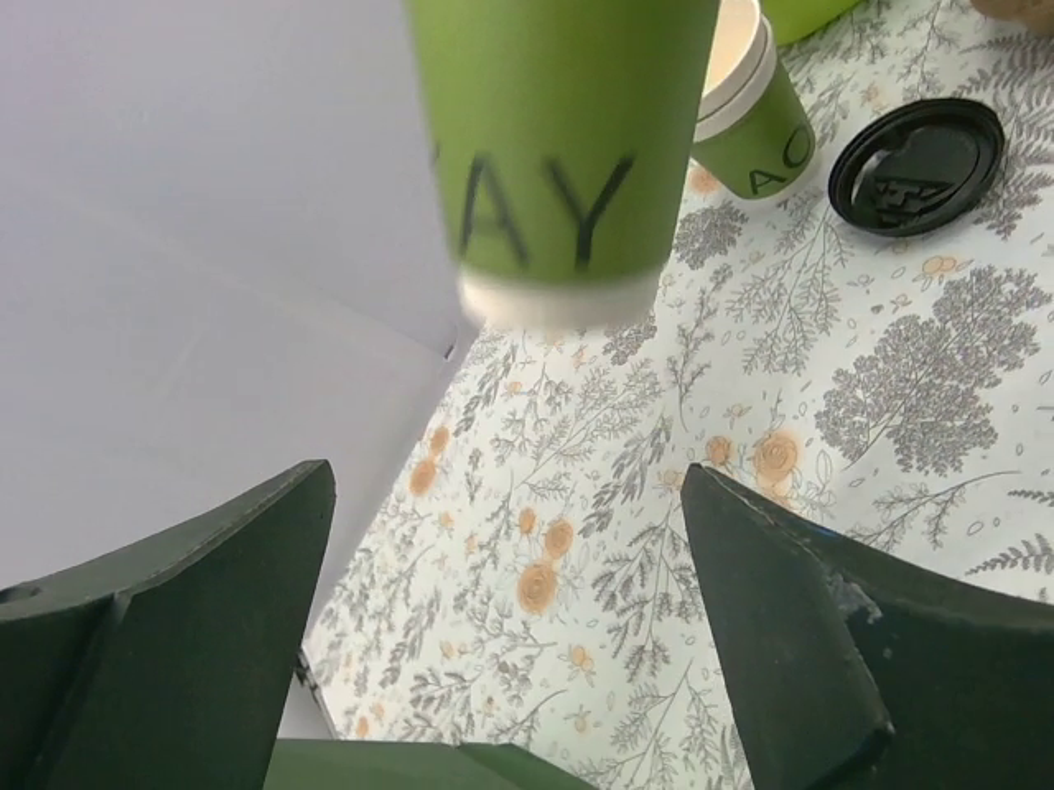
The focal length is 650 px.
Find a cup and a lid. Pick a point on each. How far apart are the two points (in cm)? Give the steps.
Cup: pixel (562, 102), depth ≈ 14.6 cm
Lid: pixel (919, 165), depth ≈ 39.2 cm
Gap across the image ≈ 25.0 cm
Depth gap = 39.2 - 14.6 = 24.6 cm
Distance = √(gap across the image² + depth gap²) = √(25.0² + 24.6²) = 35.1 cm
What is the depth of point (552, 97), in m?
0.145
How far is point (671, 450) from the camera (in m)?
0.454
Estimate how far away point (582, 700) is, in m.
0.431
